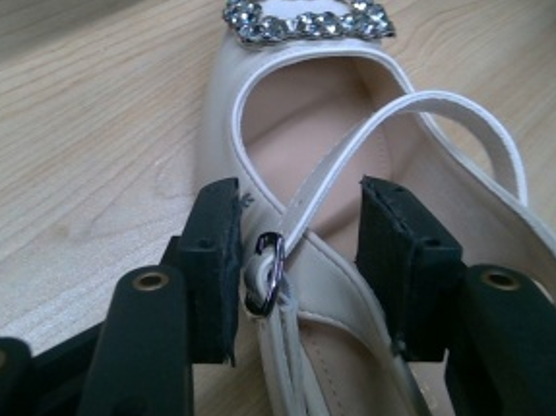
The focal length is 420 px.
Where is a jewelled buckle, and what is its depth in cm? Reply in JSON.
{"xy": [262, 29], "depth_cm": 13.6}
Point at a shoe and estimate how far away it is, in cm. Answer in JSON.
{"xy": [318, 120], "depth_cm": 17.6}
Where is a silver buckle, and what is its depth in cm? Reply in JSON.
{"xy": [258, 308], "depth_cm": 8.5}
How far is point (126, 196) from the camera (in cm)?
15.1
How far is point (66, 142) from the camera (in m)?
0.155
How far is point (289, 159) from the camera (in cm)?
16.8
